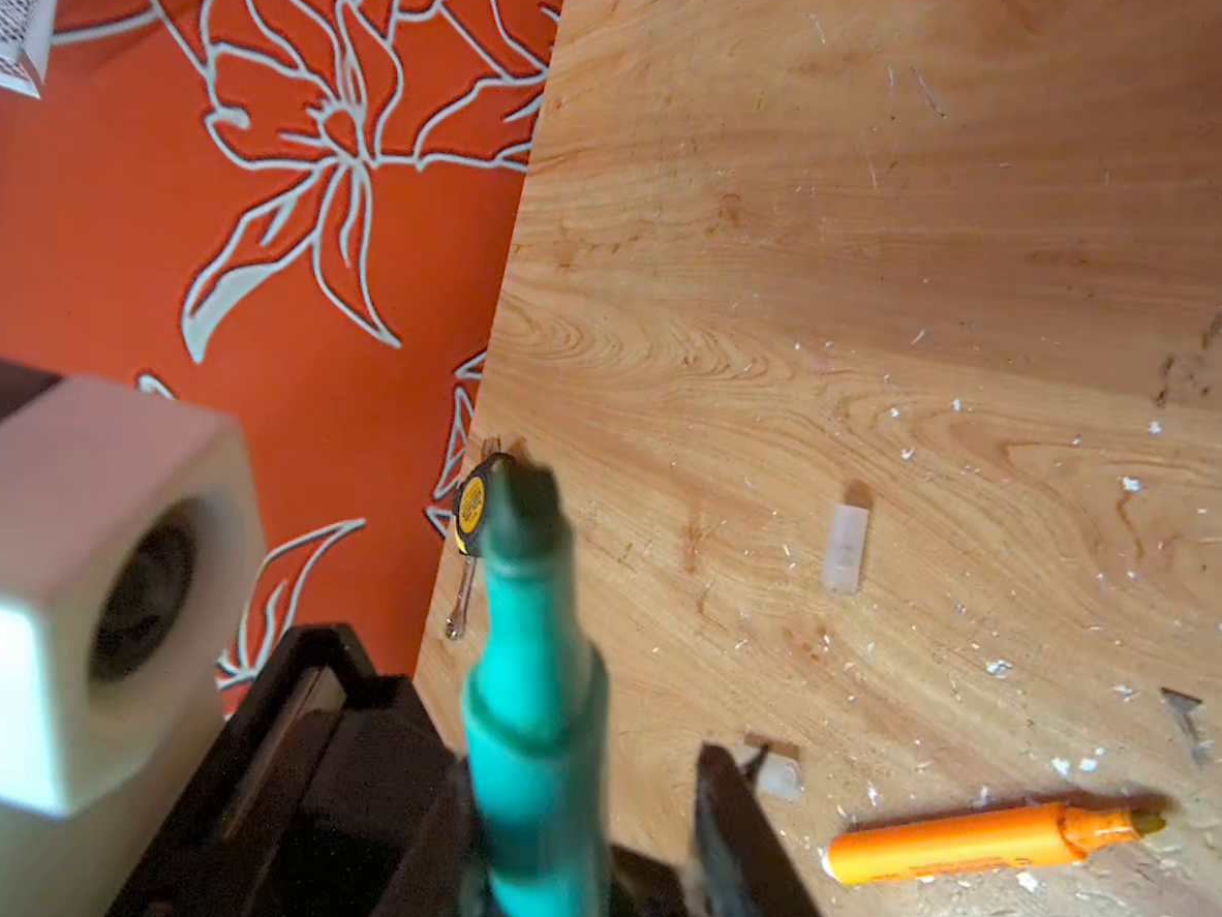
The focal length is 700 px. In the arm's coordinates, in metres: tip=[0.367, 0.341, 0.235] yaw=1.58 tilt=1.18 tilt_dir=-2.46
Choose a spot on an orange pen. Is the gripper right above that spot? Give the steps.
Orange pen: at (994, 839)
Going straight down, the gripper lands at: (589, 785)
Offset right in the picture ~ -0.058 m (measured parallel to the ground, though from here the point appears right of the landing spot)
Offset up in the picture ~ -0.040 m
Picture right, in the arm's axes = (cos(yaw), sin(yaw)) = (cos(1.58), sin(1.58)) = (-0.009, 1.000)
Picture up, in the arm's axes = (-sin(yaw), cos(yaw)) = (-1.000, -0.009)
Move = offset right * picture right + offset up * picture up = -0.058 * (-0.009, 1.000) + (-0.040) * (-1.000, -0.009) = (0.041, -0.058) m
Target = tip + move = (0.367, 0.341) + (0.041, -0.058) = (0.408, 0.283) m
Length of the move = sqrt(0.041**2 + (-0.058)**2) = 0.071 m
Lined up (within 0.02 m)? 0.071 >= 0.02, so no
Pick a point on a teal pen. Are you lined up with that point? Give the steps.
Teal pen: at (533, 757)
Going straight down, the gripper lands at: (589, 785)
Offset right in the picture ~ 0.021 m (measured parallel to the ground, though from here the point appears left of the landing spot)
Offset up in the picture ~ 0.007 m
Picture right, in the arm's axes = (cos(yaw), sin(yaw)) = (cos(1.58), sin(1.58)) = (-0.009, 1.000)
Picture up, in the arm's axes = (-sin(yaw), cos(yaw)) = (-1.000, -0.009)
Move = offset right * picture right + offset up * picture up = 0.021 * (-0.009, 1.000) + 0.007 * (-1.000, -0.009) = (-0.007, 0.021) m
Target = tip + move = (0.367, 0.341) + (-0.007, 0.021) = (0.360, 0.362) m
Length of the move = sqrt((-0.007)**2 + 0.021**2) = 0.022 m
Lined up (within 0.02 m)? 0.022 >= 0.02, so no
